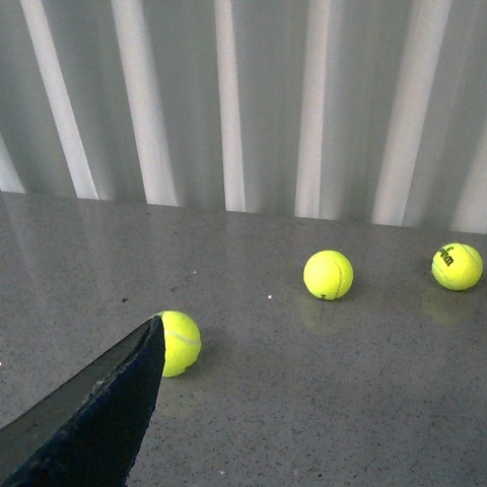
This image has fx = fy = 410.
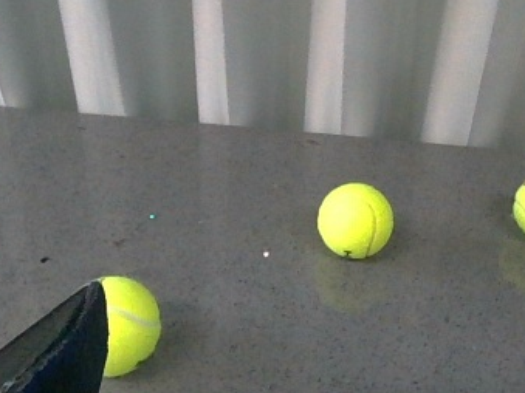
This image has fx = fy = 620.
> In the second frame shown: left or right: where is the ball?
Right.
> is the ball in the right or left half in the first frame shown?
Right.
